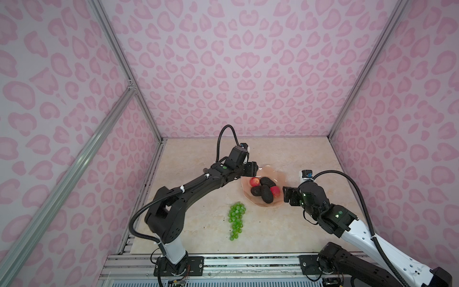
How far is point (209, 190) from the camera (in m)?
0.59
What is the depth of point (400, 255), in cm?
44.3
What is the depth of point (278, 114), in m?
1.13
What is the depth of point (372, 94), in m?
0.89
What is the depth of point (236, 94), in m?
1.03
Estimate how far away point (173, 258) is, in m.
0.61
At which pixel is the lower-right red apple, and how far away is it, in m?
(276, 191), 0.900 m
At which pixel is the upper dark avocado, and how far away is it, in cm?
(256, 190), 91.6 cm
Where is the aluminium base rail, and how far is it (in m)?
(290, 266), 0.758 m
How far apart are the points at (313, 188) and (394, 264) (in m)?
0.25
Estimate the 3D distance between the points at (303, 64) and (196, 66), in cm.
54.0
